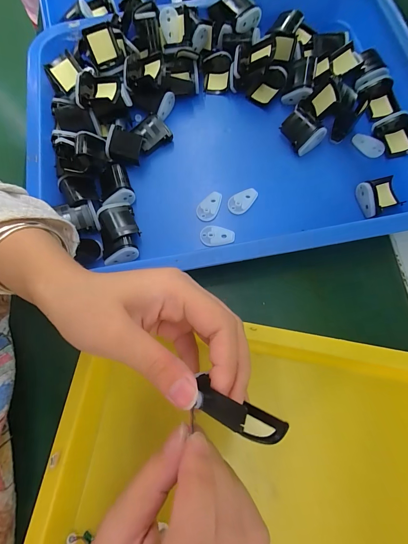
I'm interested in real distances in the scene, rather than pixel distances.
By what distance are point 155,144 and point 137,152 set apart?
0.96 inches

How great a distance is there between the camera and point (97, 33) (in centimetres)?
29.3

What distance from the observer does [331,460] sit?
0.849 ft

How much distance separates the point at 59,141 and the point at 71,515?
0.351 m

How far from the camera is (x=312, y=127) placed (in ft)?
0.951

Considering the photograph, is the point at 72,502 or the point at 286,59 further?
the point at 286,59

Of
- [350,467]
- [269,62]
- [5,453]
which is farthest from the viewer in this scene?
[269,62]

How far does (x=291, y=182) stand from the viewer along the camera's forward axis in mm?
301

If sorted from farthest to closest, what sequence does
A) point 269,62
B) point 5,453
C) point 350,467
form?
point 269,62, point 350,467, point 5,453

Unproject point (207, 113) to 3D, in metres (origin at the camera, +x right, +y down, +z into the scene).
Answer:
(0.004, -0.195, 0.335)

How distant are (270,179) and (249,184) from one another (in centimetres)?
2.5

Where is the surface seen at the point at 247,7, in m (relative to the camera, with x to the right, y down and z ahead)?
(0.048, -0.294, 0.302)

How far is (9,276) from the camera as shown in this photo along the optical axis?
0.190 metres

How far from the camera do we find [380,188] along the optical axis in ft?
0.952

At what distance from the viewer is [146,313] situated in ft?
0.468

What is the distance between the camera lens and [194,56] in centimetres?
31.5

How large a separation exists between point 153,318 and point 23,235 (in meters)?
0.126

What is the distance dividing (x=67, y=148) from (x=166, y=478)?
1.006ft

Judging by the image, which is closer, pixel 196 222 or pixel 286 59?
pixel 196 222

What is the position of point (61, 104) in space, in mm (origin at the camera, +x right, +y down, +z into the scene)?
(-161, -189, 307)

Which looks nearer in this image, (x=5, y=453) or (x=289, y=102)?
(x=5, y=453)

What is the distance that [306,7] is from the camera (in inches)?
13.37

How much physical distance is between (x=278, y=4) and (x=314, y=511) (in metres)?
0.559
